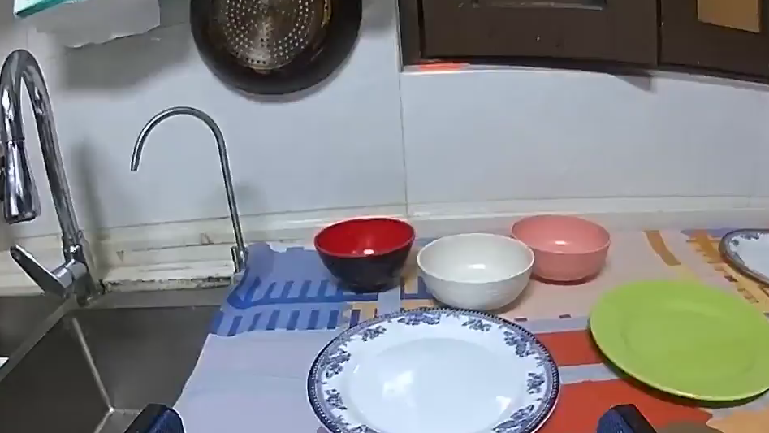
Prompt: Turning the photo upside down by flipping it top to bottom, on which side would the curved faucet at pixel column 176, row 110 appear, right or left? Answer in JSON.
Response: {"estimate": "left"}

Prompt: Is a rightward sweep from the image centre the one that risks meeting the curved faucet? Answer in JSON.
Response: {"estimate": "no"}

